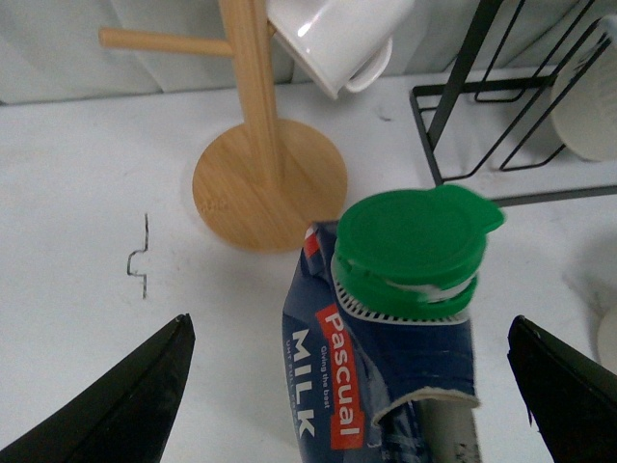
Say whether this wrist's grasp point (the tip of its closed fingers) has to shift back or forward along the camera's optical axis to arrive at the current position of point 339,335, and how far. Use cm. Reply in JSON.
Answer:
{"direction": "forward", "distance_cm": 3.1}

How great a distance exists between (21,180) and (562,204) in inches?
18.29

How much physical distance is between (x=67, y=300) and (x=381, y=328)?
29.1cm

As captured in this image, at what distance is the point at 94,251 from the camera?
30.3 centimetres

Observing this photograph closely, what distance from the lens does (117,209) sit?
318 millimetres

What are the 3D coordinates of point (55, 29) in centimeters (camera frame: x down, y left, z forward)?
(-15.1, 18.4, 27.7)

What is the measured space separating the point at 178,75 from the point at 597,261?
15.09 inches

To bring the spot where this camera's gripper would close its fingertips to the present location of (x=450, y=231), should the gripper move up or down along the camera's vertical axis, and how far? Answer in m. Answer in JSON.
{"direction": "up", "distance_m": 0.023}

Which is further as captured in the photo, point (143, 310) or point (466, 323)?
point (143, 310)

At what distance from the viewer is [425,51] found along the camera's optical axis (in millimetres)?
345

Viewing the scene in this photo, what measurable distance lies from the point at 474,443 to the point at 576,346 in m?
0.27

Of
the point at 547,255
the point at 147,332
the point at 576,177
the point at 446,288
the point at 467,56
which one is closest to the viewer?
the point at 446,288

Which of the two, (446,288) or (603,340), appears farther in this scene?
(603,340)

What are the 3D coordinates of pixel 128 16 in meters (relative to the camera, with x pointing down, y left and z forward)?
(-0.154, 0.126, 0.267)

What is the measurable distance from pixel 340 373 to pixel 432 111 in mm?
298

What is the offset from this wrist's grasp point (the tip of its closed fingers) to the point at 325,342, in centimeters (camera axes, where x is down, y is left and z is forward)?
(1.7, 0.3, 3.7)

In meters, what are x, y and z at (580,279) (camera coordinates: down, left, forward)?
(0.033, -0.212, 0.297)

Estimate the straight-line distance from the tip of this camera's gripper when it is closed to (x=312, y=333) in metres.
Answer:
0.05

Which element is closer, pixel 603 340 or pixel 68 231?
pixel 603 340

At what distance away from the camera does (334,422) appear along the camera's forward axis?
0.13 m

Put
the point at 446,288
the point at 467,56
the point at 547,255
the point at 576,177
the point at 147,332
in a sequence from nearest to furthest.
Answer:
1. the point at 446,288
2. the point at 467,56
3. the point at 147,332
4. the point at 547,255
5. the point at 576,177

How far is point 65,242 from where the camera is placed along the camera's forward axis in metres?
0.31

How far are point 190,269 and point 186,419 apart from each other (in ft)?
0.35

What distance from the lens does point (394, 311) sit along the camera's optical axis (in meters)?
0.07

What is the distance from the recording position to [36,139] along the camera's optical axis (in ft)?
1.14

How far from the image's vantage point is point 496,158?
33.8 cm

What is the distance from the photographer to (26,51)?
0.29 meters
